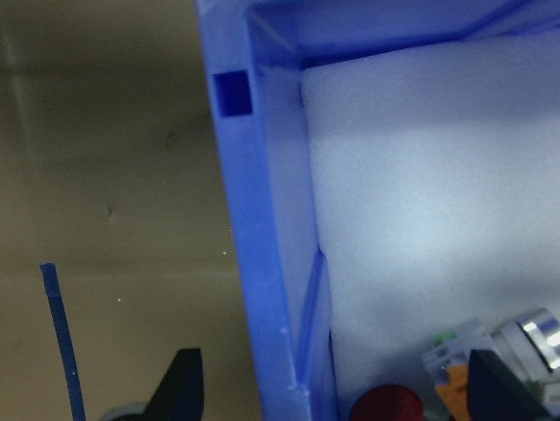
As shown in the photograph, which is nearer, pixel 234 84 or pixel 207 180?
pixel 234 84

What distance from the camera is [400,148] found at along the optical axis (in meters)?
0.21

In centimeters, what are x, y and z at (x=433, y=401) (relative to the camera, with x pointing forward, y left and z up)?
(23.5, -8.2, -10.2)

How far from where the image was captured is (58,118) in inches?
10.12

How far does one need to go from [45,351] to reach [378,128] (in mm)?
254

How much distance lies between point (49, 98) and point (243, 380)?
201 millimetres

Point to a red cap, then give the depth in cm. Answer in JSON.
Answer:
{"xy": [386, 411], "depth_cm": 21.9}

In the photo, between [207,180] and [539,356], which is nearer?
[539,356]

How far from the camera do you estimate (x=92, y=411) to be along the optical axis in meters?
0.30

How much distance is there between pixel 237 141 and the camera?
109mm

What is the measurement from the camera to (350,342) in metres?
0.23

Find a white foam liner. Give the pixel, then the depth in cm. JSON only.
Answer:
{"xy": [441, 207], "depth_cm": 21.6}

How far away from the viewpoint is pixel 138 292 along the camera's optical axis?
0.27 m

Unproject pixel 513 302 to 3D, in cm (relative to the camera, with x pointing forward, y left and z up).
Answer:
(21.6, -11.5, -4.6)

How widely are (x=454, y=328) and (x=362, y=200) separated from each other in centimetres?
8.0

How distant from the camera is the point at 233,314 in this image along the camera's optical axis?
10.54 inches

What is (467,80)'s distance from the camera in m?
0.20

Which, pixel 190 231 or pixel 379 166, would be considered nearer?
pixel 379 166

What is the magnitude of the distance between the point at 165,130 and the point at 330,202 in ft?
0.33
